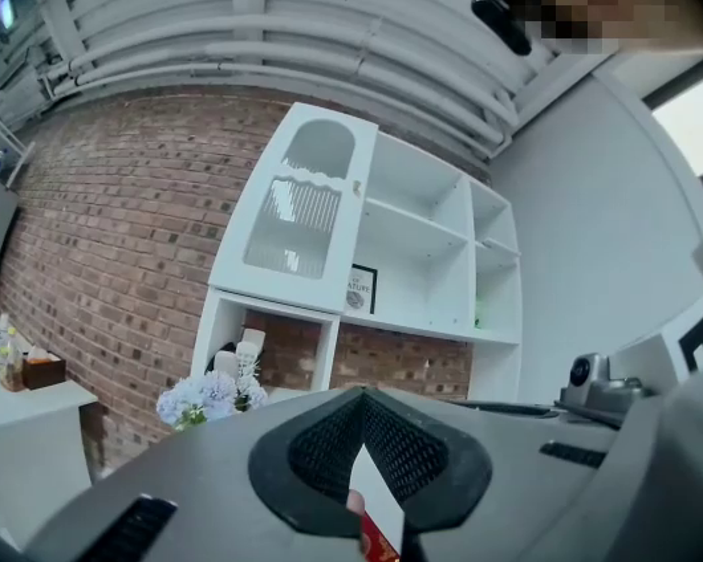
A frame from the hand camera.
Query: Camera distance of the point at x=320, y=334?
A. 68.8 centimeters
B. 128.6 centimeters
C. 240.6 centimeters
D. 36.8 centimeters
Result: A.
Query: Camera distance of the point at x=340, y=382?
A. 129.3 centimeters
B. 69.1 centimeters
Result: B.
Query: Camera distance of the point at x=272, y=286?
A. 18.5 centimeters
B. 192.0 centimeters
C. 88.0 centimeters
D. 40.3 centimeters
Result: D.
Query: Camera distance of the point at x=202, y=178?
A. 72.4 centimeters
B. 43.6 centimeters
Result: A.
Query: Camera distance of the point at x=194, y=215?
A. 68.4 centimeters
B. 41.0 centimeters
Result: A.
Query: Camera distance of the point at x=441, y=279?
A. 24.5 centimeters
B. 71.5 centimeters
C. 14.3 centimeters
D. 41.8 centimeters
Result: B.
